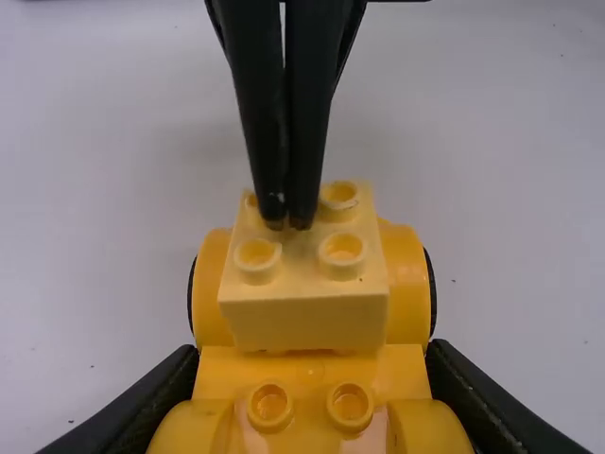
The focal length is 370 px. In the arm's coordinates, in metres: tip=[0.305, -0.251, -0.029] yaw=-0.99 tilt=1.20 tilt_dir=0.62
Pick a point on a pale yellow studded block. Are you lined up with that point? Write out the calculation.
Pale yellow studded block: pixel (307, 317)
Spot straight below the gripper: (312, 364)
Offset right in the picture: about 0.003 m
Offset up in the picture: about -0.002 m
Picture right, in the arm's axes = (cos(yaw), sin(yaw)) = (cos(-0.99), sin(-0.99)) = (0.549, -0.836)
Picture up, in the arm's axes = (-sin(yaw), cos(yaw)) = (0.836, 0.549)
Move = offset right * picture right + offset up * picture up = 0.003 * (0.549, -0.836) + (-0.002) * (0.836, 0.549) = (0.000, -0.004) m
Target = tip + move = (0.305, -0.251) + (0.000, -0.004) = (0.305, -0.255) m
Length of the move = sqrt(0.000^2 + (-0.004)^2) = 0.004 m
Lined up (within 0.02 m)? 0.004 < 0.02, so yes
